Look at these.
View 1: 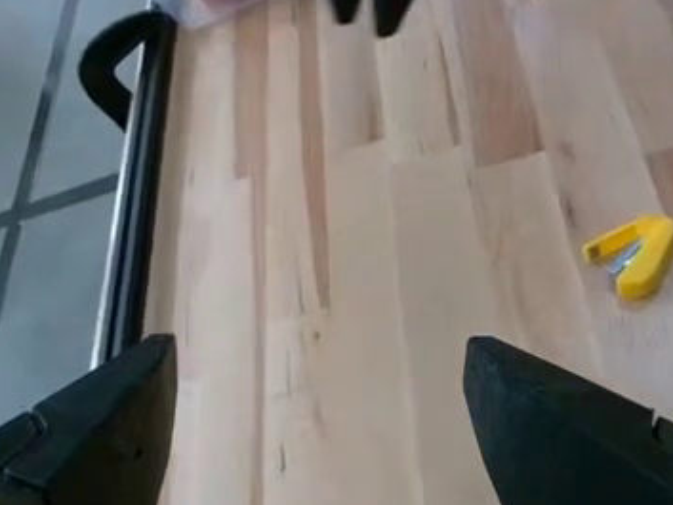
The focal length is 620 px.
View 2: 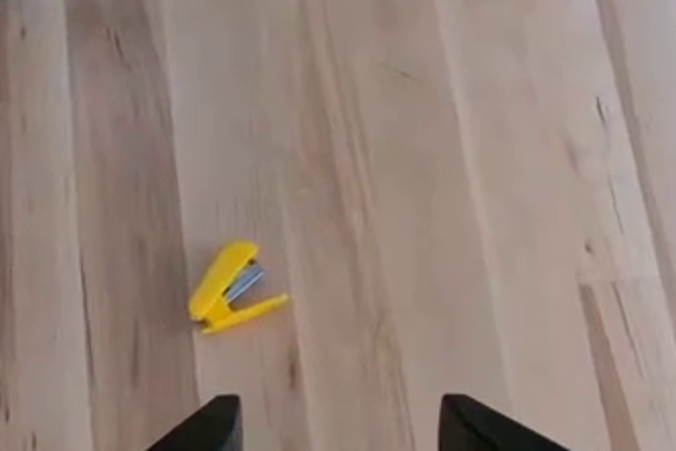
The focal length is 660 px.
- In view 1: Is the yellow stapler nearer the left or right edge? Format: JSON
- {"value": "right"}
